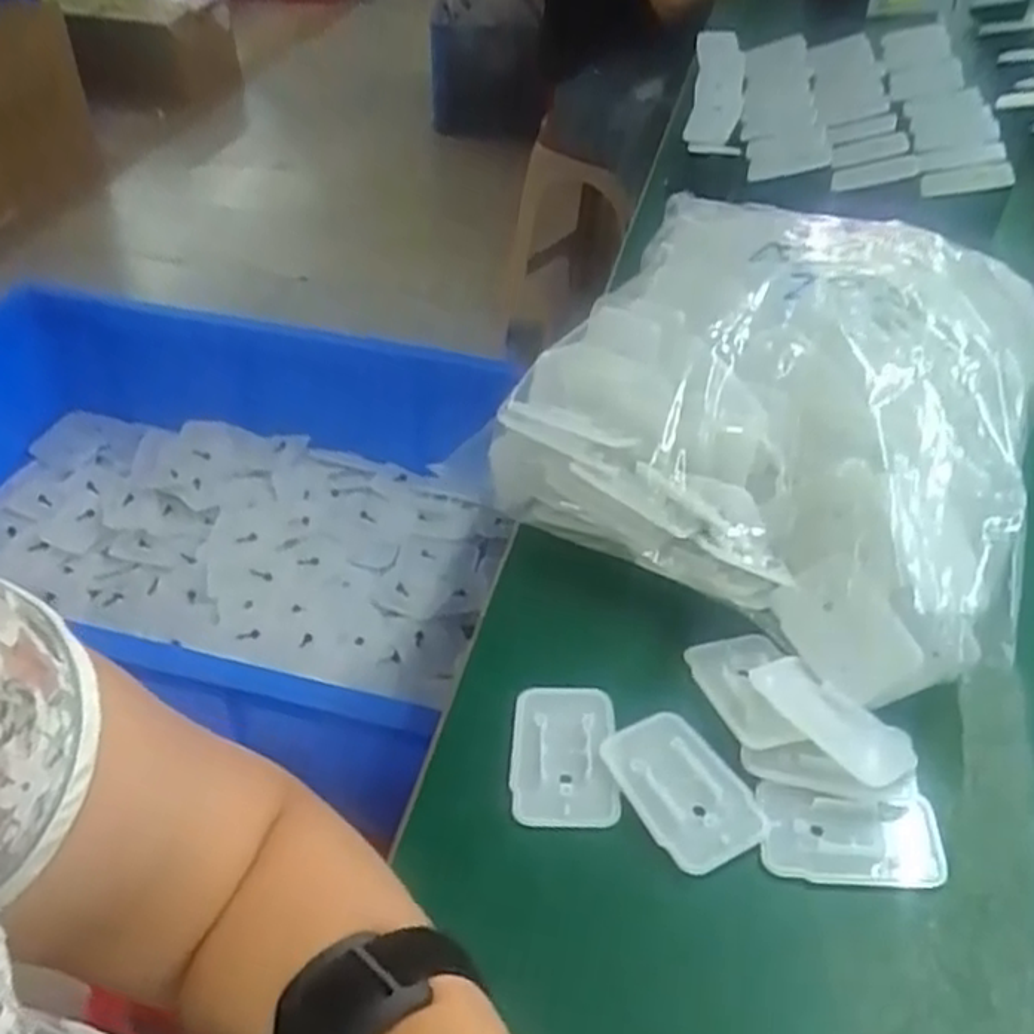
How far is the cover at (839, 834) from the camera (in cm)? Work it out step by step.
Endpoints: (759, 846), (946, 861)
Actual size ≈ 7.4 cm
Size in pixels = sqrt((946 - 759)^2 + (861 - 846)^2) = 188 px
Focal length ≈ 970 px
Distance from the camera = focal length * actual size / size in pixels = 970 * 7.4 / 188 = 38.2 cm
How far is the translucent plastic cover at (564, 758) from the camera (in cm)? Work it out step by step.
Endpoints: (564, 687), (564, 827)
Actual size ≈ 6.0 cm
Size in pixels = 827 - 687 = 140 px
Distance from the camera = focal length * actual size / size in pixels = 970 * 6.0 / 140 = 41.6 cm
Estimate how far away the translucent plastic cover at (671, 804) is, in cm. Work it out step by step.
Endpoints: (640, 720), (732, 859)
Actual size ≈ 6.9 cm
Size in pixels = sqrt((732 - 640)^2 + (859 - 720)^2) = 167 px
Distance from the camera = focal length * actual size / size in pixels = 970 * 6.9 / 167 = 40.1 cm
